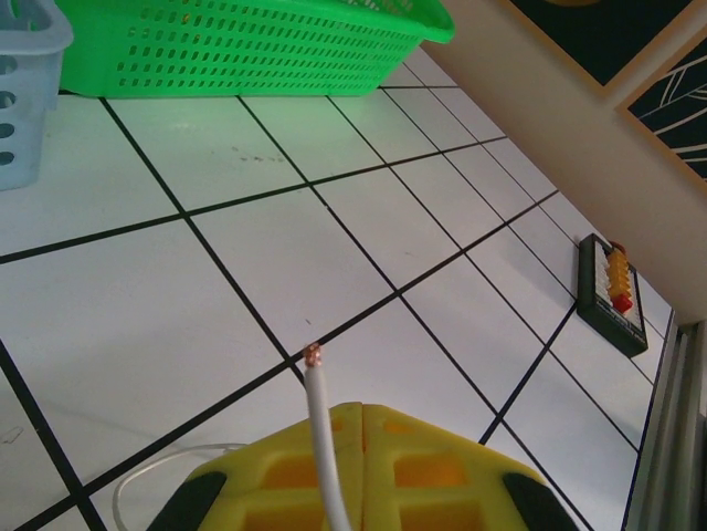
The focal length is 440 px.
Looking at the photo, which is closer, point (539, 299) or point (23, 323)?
point (23, 323)

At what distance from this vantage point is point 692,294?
0.573 meters

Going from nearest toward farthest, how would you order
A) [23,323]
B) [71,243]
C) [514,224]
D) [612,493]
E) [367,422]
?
[367,422]
[23,323]
[71,243]
[612,493]
[514,224]

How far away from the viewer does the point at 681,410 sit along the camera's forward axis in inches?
15.70

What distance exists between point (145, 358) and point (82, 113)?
153mm

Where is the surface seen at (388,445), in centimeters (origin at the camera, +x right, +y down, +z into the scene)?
(0.6, 3.0, 7.3)

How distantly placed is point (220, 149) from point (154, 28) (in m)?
0.079

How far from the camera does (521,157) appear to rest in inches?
22.73

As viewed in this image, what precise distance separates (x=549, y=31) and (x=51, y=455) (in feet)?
2.279

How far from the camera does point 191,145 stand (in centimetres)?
27.4

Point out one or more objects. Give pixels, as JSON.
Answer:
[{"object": "thin white wire", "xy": [317, 387]}]

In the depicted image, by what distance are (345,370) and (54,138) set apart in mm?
194

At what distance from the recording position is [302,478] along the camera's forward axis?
7.2 cm

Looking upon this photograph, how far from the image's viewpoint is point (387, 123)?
1.414 ft

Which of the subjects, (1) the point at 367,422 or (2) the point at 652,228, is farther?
(2) the point at 652,228

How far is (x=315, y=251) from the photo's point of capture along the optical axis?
27.5 cm

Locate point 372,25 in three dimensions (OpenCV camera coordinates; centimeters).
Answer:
(1.5, -16.6, 29.7)

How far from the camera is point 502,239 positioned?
0.412 metres
